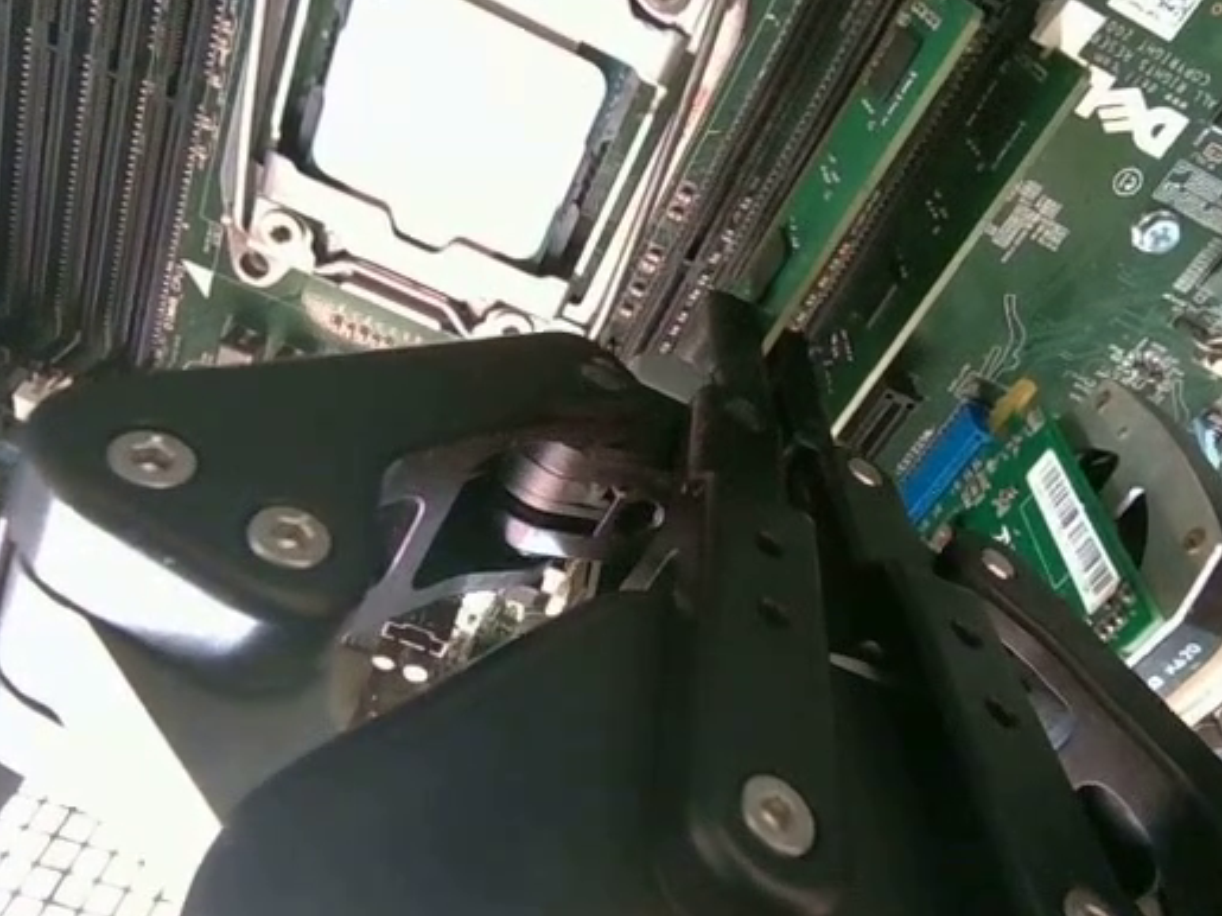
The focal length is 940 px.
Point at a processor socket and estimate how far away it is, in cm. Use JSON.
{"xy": [494, 77], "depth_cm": 15.5}
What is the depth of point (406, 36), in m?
0.153
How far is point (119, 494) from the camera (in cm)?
6.9
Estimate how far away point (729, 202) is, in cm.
17.0
